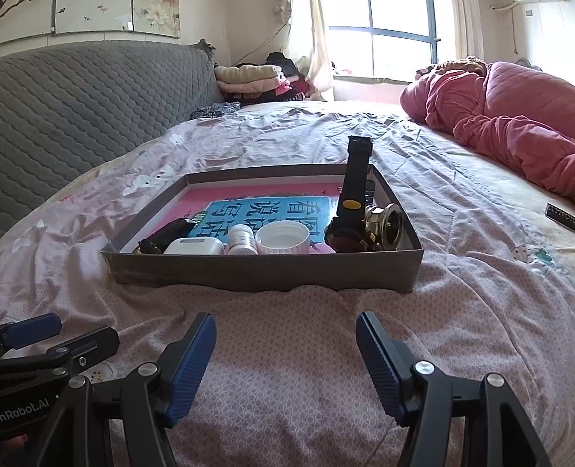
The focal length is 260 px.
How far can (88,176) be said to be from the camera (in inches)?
25.03

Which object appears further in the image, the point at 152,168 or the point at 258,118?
the point at 258,118

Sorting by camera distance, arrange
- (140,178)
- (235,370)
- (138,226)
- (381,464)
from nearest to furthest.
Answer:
(381,464), (235,370), (138,226), (140,178)

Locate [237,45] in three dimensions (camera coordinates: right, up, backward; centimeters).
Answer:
(-55.8, 211.1, -233.1)

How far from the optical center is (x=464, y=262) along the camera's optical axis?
0.22 metres

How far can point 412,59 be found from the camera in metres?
2.68

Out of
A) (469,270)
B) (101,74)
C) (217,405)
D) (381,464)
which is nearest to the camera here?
(381,464)

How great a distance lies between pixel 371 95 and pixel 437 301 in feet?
9.79

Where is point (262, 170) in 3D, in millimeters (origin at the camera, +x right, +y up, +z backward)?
(-38, 98, -397)

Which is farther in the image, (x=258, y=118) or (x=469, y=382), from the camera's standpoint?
(x=258, y=118)

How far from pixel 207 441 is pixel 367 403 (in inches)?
3.71

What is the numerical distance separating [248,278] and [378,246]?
0.11 meters

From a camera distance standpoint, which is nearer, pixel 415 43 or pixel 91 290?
pixel 91 290

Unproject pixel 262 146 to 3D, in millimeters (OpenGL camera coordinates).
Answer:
(-62, 213, -615)

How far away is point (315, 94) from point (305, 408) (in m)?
2.73

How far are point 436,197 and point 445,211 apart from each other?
0.05 metres

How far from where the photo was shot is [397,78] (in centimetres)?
243.4

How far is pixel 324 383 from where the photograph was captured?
139mm

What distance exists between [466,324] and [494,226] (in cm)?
17.0

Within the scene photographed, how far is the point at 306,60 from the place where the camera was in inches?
90.81

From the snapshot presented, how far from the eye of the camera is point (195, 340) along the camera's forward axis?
0.299ft

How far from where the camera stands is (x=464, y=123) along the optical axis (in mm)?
634

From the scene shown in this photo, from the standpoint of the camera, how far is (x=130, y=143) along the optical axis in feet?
3.04
